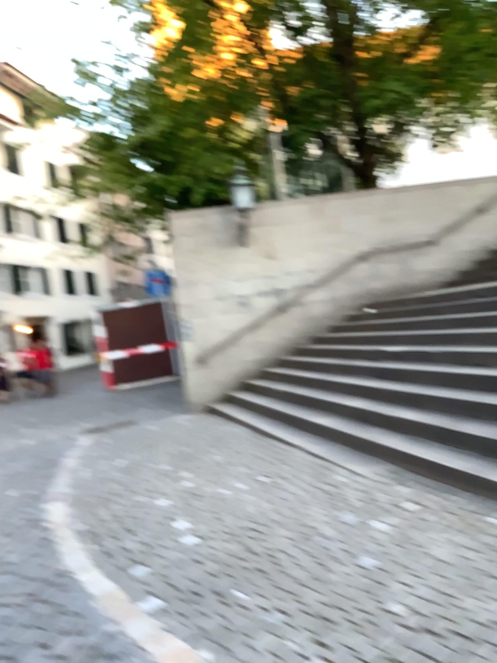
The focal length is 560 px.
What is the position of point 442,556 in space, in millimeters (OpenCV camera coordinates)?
(1015, 1208, 2895)

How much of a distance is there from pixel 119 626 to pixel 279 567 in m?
0.89

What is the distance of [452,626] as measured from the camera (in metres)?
2.26

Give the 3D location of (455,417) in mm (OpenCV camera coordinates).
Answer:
(1727, 768, 4621)

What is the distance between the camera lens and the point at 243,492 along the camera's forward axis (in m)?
4.32

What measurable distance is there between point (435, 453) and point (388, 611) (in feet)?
6.33

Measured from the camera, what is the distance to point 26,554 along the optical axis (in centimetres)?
384

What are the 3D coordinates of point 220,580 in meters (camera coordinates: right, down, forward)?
(-0.15, 1.40, 3.05)

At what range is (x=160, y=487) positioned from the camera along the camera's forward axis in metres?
4.78

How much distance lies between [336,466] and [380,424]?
64 cm

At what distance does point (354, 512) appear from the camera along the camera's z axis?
3.65 m

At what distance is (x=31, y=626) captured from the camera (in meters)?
2.90

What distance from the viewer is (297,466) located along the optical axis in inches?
184

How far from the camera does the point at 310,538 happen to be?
3.36 metres

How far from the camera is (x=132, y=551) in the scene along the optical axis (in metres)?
3.66
